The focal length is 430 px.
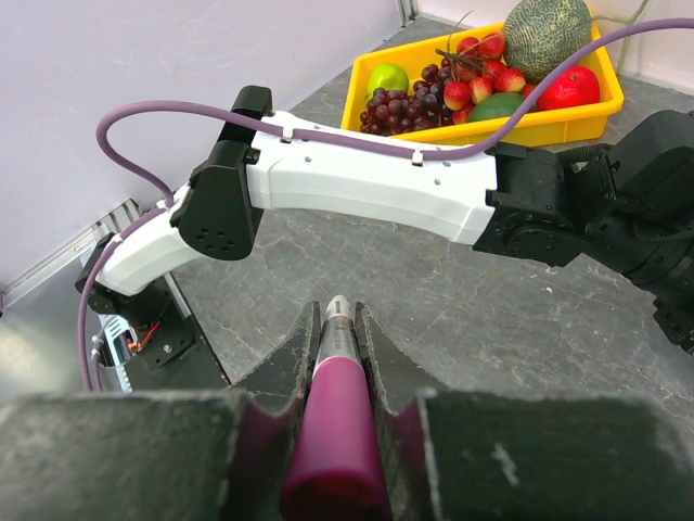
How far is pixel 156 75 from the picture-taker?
29.11 inches

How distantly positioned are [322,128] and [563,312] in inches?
12.79

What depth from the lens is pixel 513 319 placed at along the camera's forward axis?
46.3cm

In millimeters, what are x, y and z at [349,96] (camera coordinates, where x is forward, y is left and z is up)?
(694, -8, 271)

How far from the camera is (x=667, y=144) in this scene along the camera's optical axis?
0.799 ft

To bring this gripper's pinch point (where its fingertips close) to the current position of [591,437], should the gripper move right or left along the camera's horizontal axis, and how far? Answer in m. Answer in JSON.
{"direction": "right", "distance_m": 0.022}

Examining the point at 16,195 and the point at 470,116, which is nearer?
the point at 470,116

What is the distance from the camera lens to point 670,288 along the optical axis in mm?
312

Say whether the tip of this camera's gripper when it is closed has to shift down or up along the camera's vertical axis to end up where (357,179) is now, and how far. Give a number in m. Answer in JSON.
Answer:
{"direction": "up", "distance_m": 0.074}

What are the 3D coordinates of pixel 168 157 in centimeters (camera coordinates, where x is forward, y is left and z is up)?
(83.6, 35.0, 20.4)

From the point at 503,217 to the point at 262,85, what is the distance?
0.722 meters

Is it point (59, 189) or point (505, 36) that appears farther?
point (59, 189)

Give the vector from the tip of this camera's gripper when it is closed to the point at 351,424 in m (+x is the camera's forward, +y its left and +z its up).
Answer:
(-0.080, -0.003, -0.009)

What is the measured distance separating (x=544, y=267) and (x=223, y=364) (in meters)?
0.413

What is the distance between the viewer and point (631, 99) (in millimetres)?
586

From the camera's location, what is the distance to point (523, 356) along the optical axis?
0.438 m

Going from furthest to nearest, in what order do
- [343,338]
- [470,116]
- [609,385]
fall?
[470,116], [609,385], [343,338]

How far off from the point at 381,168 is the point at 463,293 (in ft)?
0.843

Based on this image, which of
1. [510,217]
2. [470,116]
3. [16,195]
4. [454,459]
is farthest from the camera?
[16,195]

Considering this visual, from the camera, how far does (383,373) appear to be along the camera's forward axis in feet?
0.284

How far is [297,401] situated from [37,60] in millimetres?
793

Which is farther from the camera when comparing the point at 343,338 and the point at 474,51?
the point at 474,51

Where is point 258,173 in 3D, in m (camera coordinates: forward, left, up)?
(0.294, 0.060, 0.061)

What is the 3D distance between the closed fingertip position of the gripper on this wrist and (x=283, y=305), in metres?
0.432

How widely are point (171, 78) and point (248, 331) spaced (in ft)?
1.634

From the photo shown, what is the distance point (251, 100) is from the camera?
318 millimetres

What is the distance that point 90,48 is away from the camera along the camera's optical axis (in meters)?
0.664
